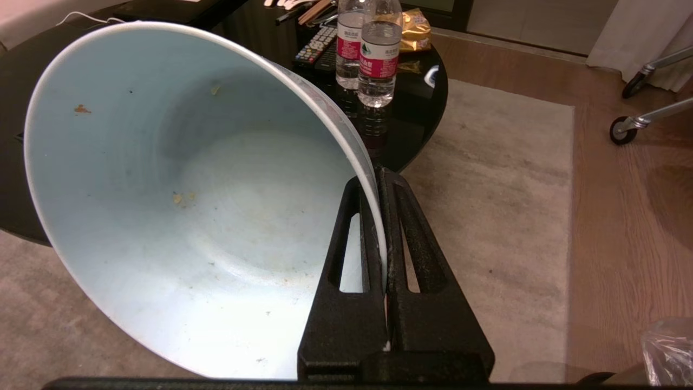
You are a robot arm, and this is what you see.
### Roughly how much farther back than pixel (x=401, y=112) is pixel (x=631, y=109)? Report lengths in mm. Number only.
763

### Check if pixel (x=463, y=41) is closer to camera than pixel (x=353, y=74). True or false?
false

### please estimate depth for pixel (x=412, y=76)
Report lengths in mm. Number only.
724

### How far away from the viewer does pixel (x=515, y=174) sit? Report lengths in mm. Number only.
1134

### Find the depth of pixel (x=674, y=241). Report lengths in mm. Number only.
987

### Distance between pixel (x=674, y=241) and pixel (x=631, y=109) please
Report lengths in mm. Number only.
671

### Find the real distance, not the image one, between pixel (x=463, y=41) and pixel (x=401, y=112). Report lengths in mm. Number only.
1406

